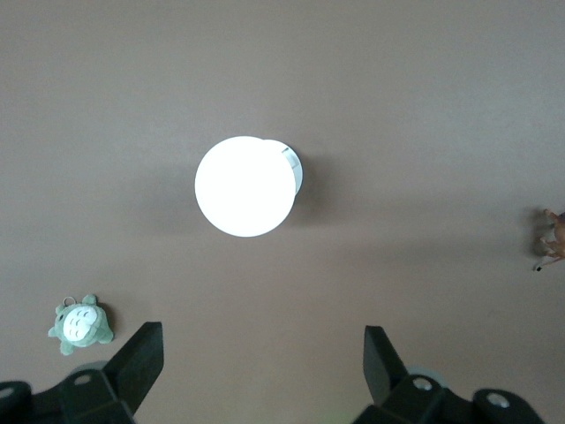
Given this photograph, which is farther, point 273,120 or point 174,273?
point 174,273

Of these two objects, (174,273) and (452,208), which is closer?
(452,208)

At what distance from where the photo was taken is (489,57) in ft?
1.885

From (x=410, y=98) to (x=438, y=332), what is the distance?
1.423 feet

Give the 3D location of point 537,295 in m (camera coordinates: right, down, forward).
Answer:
(0.465, 0.147, 0.626)

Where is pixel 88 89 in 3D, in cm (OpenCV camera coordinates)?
(-35.5, -22.8, 61.3)

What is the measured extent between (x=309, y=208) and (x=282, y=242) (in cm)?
7.9

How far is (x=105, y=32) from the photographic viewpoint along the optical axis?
0.597m

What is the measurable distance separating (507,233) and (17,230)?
36.19 inches

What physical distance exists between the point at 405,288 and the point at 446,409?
570 mm

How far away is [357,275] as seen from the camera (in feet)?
2.088

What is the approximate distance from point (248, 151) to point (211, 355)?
0.459 meters

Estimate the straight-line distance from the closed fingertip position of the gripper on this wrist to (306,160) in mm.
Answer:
479

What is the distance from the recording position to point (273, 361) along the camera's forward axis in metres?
0.668

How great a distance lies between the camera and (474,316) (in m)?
0.637

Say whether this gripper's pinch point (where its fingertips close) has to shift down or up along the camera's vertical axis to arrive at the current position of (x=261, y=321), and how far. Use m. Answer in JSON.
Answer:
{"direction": "down", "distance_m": 0.142}

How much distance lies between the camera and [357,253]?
24.85 inches

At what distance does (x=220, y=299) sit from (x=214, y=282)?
0.035 m

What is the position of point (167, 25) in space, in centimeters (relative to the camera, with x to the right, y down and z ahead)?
(-20.6, -33.2, 59.1)

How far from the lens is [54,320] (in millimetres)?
678

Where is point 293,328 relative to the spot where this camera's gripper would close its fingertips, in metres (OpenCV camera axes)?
(0.026, 0.154, 0.493)

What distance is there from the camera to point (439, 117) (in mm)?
592

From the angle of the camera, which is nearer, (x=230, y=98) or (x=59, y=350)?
(x=230, y=98)

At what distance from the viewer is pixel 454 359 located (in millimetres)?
650

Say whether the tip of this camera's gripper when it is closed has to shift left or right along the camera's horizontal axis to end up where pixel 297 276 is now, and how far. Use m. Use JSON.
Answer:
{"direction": "right", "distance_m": 0.034}
